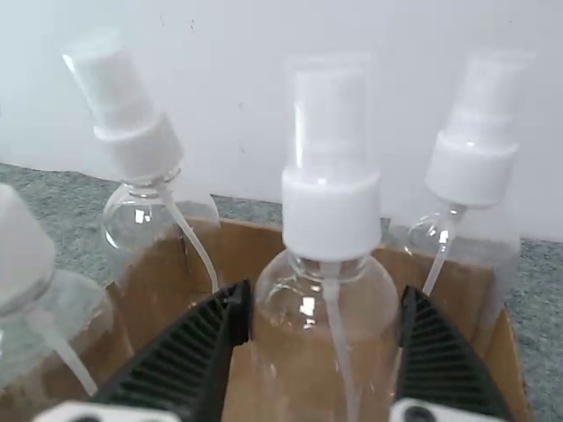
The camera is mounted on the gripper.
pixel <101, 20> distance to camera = 29.7 cm
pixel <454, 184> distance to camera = 12.5 cm
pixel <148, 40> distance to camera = 29.5 cm
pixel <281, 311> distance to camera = 10.5 cm
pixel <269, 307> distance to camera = 10.7 cm
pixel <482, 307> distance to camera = 16.3 cm
